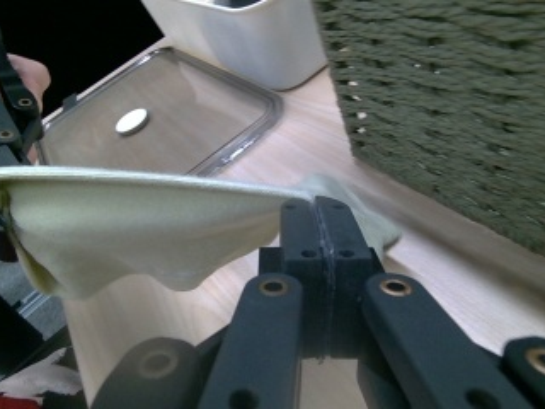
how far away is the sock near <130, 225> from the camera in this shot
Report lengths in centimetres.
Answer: 12.6cm.
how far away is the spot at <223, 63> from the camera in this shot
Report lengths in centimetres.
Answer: 36.8cm.
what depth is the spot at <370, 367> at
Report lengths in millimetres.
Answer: 67mm.
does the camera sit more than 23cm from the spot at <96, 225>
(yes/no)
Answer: No.
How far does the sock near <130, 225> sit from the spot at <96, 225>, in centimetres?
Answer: 1.1cm.
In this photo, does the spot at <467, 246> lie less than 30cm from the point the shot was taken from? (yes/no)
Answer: Yes.
